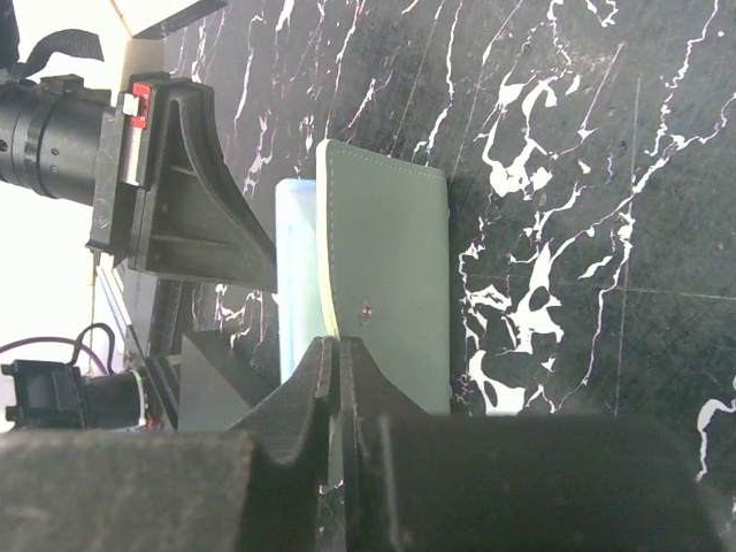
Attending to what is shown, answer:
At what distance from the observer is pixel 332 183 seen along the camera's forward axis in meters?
0.142

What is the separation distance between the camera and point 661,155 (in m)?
0.145

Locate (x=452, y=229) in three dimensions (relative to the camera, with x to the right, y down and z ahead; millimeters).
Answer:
(34, -19, 205)

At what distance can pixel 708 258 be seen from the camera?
0.138 meters

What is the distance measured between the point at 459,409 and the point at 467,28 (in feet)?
0.497

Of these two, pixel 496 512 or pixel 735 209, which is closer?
pixel 496 512

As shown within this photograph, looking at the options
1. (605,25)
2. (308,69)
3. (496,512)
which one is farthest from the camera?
(308,69)

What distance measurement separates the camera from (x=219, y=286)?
1.283ft

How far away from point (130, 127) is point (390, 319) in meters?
0.162

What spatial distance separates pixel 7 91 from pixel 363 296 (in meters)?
0.217

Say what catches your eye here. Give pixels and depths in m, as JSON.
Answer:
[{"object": "stud", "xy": [363, 307], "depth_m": 0.151}, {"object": "card holder", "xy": [385, 276], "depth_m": 0.158}]

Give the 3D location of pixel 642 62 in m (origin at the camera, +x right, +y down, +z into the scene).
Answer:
(0.079, -0.062, 0.148)

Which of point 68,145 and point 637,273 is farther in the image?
point 68,145

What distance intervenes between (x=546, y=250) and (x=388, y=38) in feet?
0.410

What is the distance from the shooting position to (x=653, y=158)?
0.480 ft

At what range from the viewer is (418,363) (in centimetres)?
17.5

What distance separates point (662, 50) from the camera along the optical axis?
0.471 feet

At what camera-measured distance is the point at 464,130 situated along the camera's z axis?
0.198 metres
